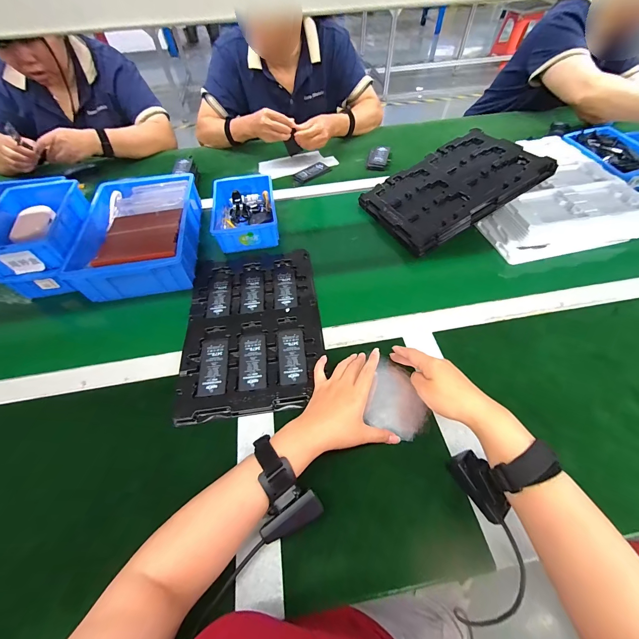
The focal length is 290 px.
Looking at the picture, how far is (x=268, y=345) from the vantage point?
0.481m

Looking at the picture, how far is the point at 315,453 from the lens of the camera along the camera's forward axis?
13.31 inches

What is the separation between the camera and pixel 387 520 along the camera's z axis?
13.38 inches

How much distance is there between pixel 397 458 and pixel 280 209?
3.577 feet

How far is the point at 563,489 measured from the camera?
271 mm

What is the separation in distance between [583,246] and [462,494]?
592mm

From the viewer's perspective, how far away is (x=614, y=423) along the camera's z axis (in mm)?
405

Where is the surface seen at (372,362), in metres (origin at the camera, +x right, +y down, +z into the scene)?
(0.075, 0.060, 0.410)

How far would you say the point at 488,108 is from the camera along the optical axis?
106.5cm

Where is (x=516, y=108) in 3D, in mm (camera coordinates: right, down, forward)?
(666, -712, 978)

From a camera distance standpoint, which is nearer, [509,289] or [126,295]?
[126,295]

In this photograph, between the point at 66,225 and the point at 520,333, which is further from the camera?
the point at 66,225

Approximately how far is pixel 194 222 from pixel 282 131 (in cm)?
35.0

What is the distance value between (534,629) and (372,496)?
1.257 ft

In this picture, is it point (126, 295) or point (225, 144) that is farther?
point (225, 144)

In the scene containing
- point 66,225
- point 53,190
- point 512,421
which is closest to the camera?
point 512,421

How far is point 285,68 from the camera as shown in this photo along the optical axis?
34.47 inches

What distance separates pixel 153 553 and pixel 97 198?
697mm

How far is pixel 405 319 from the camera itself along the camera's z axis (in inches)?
20.17

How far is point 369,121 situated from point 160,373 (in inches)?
36.21

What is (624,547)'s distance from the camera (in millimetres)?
241

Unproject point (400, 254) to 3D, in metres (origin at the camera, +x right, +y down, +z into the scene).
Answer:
(0.173, -0.140, 0.620)

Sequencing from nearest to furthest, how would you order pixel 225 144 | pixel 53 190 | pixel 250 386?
pixel 250 386
pixel 53 190
pixel 225 144
